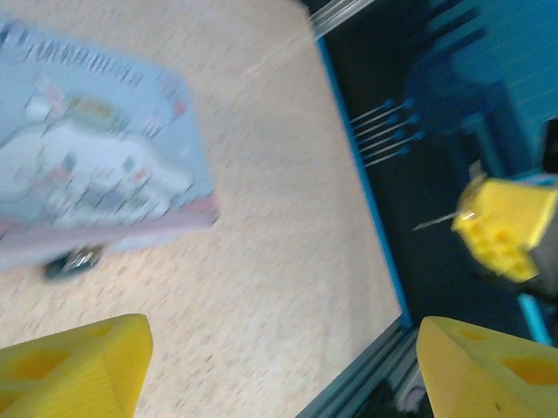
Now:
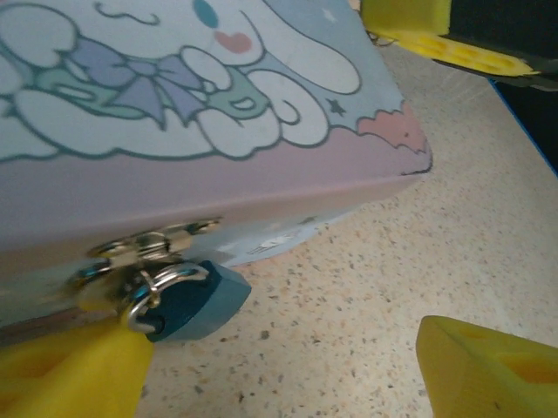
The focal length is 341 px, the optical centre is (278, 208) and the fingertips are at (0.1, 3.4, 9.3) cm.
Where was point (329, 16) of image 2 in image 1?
[188, 148]
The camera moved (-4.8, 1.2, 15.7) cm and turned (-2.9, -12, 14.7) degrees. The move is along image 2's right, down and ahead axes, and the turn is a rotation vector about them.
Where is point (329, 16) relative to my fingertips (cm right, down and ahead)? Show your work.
Match in image 1: (188, 148)
Lens distortion: small
Corrected for the turn = (188, 148) rotated by (2.9, 12, -14.7) degrees = (246, 148)
Shift in y = 148 - 16 = 132 px
Pixels from centre = 148 - 208 = -60 px
Depth = (focal length * move down - pixels from centre * move ahead) / shift = (341 * 1.2 - (-60) * 15.7) / 132 = (409.2 - (-942)) / 132 = 1351.2 / 132 = 10.2 cm
Right of the camera = (x - centre x) * depth / focal length = (329 - 278) * 10.2 / 341 = 1.5 cm
Down from the camera = (y - centre y) * depth / focal length = (16 - 208) * 10.2 / 341 = -5.7 cm
Offset = (right, down, depth) - fingertips = (1.5, -5.7, 10.2) - (0.1, 3.4, 9.3) = (1.4, -9.1, 0.9) cm
Between the fingers? no
